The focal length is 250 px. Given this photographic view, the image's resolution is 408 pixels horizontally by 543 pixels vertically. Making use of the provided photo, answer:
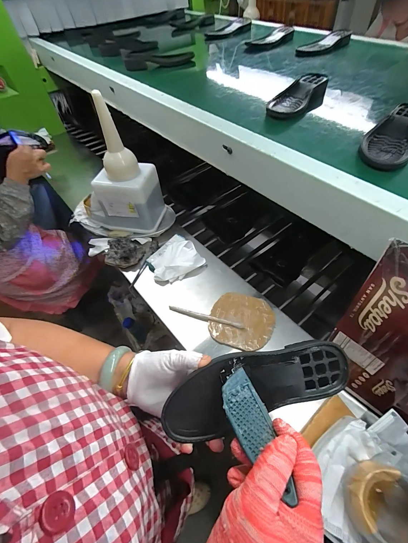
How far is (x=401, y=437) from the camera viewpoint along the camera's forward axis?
37.6cm

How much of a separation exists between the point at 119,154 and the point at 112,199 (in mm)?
119

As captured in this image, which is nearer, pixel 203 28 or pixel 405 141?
pixel 405 141

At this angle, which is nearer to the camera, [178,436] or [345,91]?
[178,436]

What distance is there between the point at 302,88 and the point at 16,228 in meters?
0.900

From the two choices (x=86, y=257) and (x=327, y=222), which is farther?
(x=86, y=257)

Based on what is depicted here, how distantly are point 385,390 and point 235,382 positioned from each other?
32.3 cm

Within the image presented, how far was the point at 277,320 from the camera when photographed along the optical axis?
1.933 feet

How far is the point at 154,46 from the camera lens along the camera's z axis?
0.994m

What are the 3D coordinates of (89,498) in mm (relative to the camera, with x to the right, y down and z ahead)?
(-88, 177, 189)

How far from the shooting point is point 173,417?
0.865 ft

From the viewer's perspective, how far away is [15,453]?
172 millimetres

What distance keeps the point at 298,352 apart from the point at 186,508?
29.7 cm

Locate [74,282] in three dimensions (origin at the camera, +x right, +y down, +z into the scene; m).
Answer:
(-0.604, 0.056, 1.197)

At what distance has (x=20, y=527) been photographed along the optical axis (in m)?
0.150

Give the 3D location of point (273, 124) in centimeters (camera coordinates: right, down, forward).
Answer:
(14.9, -30.7, 52.6)

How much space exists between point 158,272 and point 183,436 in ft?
1.559

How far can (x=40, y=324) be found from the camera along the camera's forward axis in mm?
361

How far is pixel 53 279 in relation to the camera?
1099mm

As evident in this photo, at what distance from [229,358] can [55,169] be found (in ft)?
5.063

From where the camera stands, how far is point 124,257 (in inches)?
28.69

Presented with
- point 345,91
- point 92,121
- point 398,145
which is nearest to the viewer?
point 398,145

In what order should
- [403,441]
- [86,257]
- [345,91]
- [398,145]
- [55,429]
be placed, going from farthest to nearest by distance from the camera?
[86,257]
[345,91]
[398,145]
[403,441]
[55,429]
